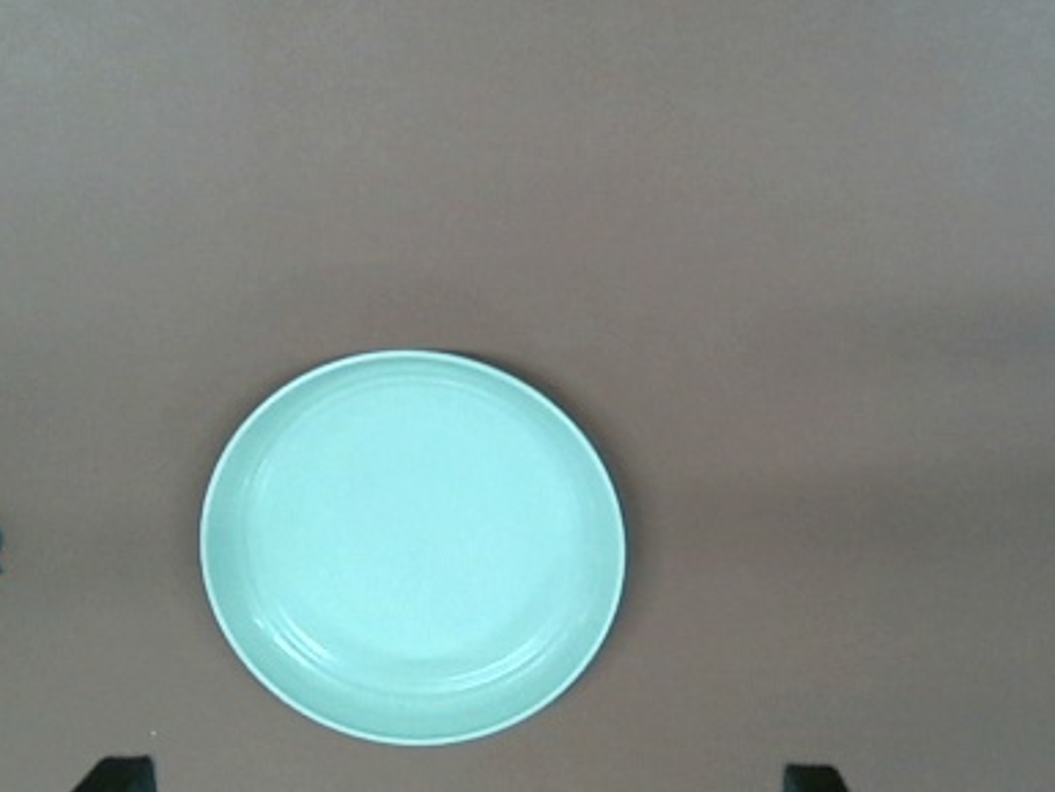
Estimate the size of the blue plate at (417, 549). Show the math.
Actual size ≈ 19.8 cm
Opposite edges: (201, 548), (623, 548)
Size in pixels = 623 − 201 = 422 px
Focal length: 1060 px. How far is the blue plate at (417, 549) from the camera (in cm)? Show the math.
Distance from the camera = focal length × actual size / size in pixels = 1060 × 19.8 / 422 = 49.7 cm
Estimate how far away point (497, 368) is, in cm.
49.9
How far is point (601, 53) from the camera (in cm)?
46.4
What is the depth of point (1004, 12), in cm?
45.9
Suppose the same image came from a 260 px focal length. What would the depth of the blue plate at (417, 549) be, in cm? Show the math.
Distance from the camera = focal length × actual size / size in pixels = 260 × 19.8 / 422 = 12.2 cm
